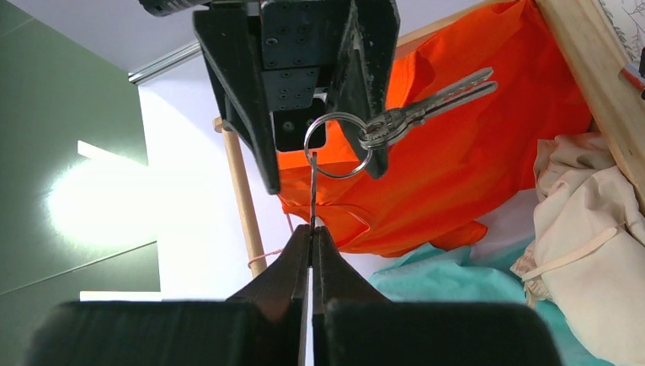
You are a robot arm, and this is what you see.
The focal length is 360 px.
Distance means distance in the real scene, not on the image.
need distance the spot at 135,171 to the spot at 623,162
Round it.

About 156 cm.

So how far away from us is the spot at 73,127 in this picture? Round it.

About 165 cm.

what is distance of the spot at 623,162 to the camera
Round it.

About 39 cm.

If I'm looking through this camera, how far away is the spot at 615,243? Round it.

About 39 cm.

